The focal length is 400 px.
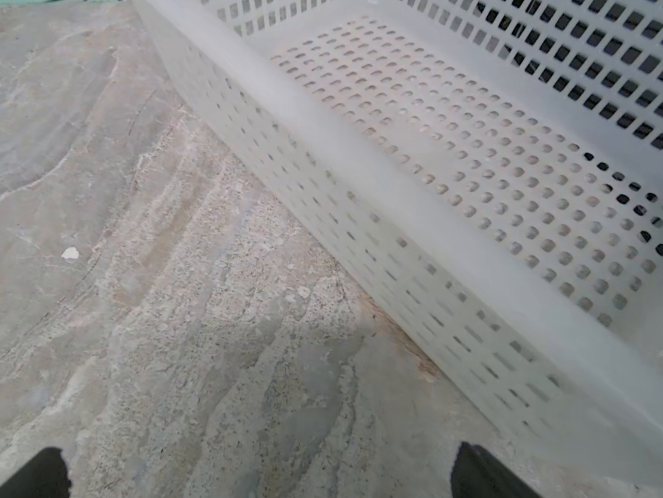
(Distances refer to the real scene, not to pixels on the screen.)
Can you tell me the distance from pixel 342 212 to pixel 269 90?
5.4 centimetres

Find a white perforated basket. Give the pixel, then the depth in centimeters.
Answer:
(226, 54), 13.5 centimeters

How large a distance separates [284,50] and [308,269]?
0.180 metres

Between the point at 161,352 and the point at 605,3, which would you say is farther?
the point at 605,3

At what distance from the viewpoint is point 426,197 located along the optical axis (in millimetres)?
121

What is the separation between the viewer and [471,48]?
0.319 meters

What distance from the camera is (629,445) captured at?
127 millimetres

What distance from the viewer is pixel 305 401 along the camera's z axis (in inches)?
6.94

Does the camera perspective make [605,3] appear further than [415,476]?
Yes

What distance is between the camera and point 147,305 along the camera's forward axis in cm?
18.1

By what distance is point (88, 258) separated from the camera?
7.31 inches

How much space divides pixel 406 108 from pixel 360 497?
22.3 centimetres

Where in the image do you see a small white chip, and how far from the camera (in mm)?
[70, 254], 185 mm

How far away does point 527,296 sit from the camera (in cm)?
11.3

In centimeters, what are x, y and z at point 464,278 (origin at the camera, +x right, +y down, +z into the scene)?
(3.3, 0.7, 11.5)

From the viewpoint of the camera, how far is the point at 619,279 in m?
0.248

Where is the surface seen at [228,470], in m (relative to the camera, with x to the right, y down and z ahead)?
(-0.041, 0.081, 0.154)

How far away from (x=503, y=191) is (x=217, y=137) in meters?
0.176

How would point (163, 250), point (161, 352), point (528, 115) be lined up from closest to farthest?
point (161, 352), point (163, 250), point (528, 115)
